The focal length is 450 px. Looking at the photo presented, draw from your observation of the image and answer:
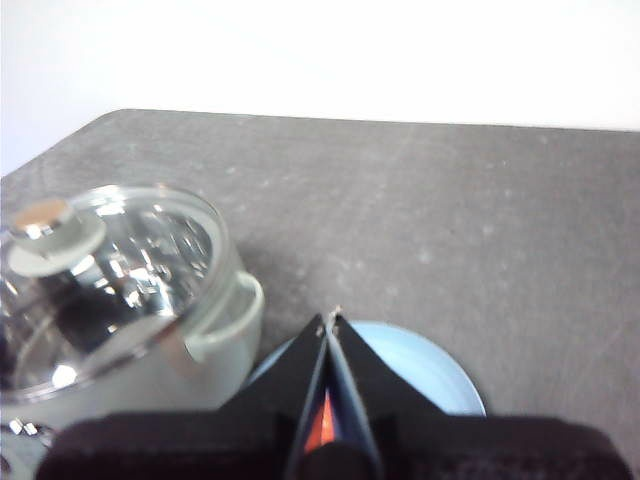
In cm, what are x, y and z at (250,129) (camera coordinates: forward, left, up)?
(84.5, 14.5, 20.5)

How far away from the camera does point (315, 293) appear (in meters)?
0.498

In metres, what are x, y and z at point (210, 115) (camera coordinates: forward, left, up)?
(0.923, 0.240, 0.252)

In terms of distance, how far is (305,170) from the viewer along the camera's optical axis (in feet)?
2.302

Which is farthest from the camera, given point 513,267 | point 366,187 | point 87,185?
point 87,185

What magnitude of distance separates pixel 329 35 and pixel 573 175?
43.7 centimetres

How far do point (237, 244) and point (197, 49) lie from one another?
18.76 inches

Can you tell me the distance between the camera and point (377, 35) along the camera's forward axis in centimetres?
72.2

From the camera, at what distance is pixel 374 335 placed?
421mm

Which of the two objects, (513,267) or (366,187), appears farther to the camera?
(366,187)

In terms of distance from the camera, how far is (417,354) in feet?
1.328

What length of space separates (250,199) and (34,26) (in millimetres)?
705

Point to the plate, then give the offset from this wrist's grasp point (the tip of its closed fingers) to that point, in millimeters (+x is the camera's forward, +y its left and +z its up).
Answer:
(419, 370), offset (267, -81, -91)

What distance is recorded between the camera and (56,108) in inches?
43.27

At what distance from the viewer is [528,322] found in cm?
43.2

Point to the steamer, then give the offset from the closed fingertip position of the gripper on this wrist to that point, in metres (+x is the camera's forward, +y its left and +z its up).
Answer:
(130, 290), offset (0.339, 0.206, -0.028)

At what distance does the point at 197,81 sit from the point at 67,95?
380 mm

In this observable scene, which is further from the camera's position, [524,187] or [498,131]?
[498,131]

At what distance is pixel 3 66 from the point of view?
1.062m
